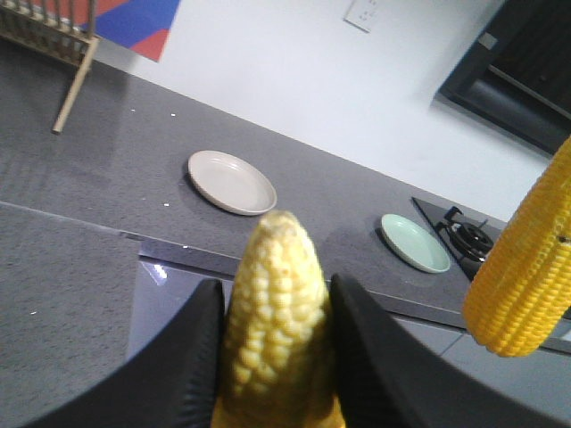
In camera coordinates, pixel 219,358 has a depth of 103 mm.
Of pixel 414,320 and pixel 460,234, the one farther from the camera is pixel 460,234.
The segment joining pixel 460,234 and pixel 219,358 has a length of 1323 mm.
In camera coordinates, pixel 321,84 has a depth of 1241 mm.
